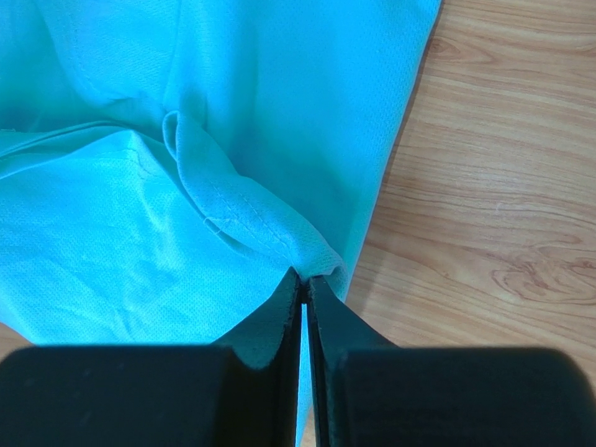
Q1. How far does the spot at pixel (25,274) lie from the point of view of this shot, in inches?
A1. approximately 8.1 inches

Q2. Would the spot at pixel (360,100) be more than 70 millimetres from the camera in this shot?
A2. yes

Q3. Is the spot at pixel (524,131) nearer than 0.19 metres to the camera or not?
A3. yes

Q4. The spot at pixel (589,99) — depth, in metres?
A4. approximately 0.145 metres

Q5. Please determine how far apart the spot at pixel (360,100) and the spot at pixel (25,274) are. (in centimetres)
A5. approximately 18.6 centimetres

